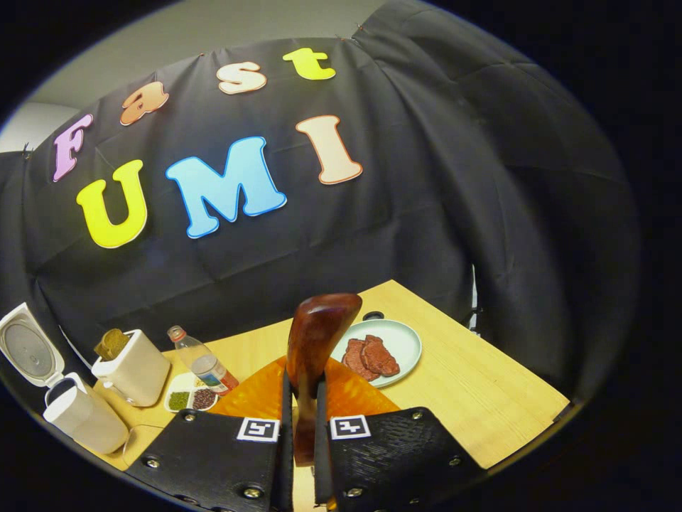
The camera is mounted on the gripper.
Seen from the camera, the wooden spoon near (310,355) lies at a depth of 4 inches.
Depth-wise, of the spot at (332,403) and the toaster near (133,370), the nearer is the spot at (332,403).
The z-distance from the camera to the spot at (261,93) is 23 inches.
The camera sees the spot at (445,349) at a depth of 15 inches.
